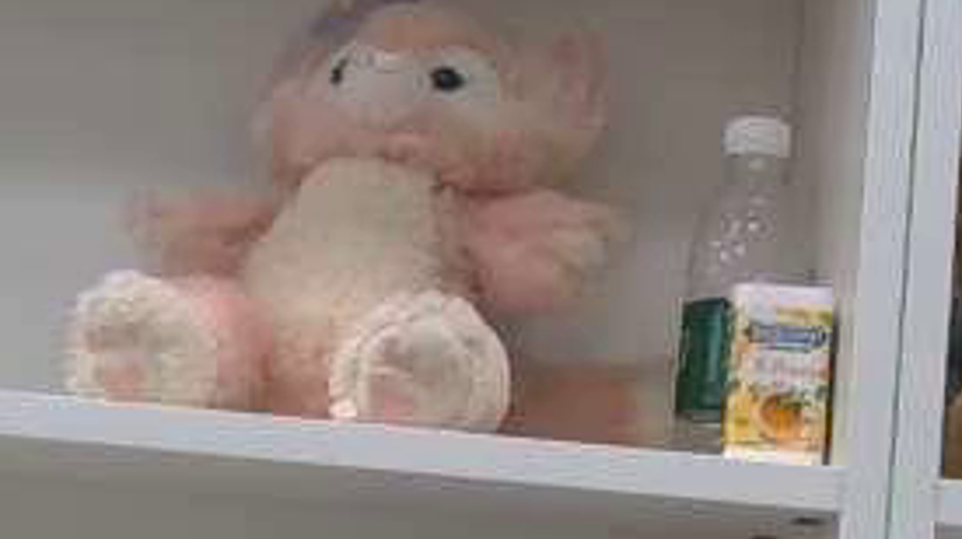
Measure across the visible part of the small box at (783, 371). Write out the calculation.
True span: about 4.2 cm
Endpoints: (727, 368), (829, 375)
Span in pixels = sqrt((829 - 727)^2 + (375 - 368)^2) = 102 px
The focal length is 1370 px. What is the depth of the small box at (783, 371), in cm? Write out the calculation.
Distance = focal length * true span / span in pixels = 1370 * 4.2 / 102 = 56.4 cm
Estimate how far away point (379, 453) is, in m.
0.540
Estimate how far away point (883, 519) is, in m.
0.536
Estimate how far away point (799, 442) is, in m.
0.570
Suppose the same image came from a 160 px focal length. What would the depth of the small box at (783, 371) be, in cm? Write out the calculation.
Distance = focal length * true span / span in pixels = 160 * 4.2 / 102 = 6.6 cm
